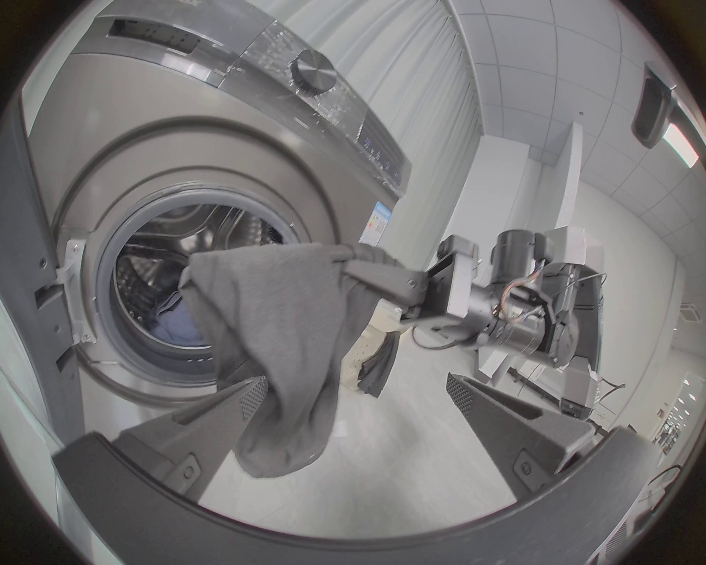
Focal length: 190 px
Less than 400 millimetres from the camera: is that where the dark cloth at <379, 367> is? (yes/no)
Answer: no
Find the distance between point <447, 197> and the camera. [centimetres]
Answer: 193.4 centimetres
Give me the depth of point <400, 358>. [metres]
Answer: 1.296 metres
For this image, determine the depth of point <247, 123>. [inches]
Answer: 5.9 inches
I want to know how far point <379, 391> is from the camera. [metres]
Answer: 0.710 metres
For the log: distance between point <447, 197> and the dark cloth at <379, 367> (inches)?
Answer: 79.9 inches
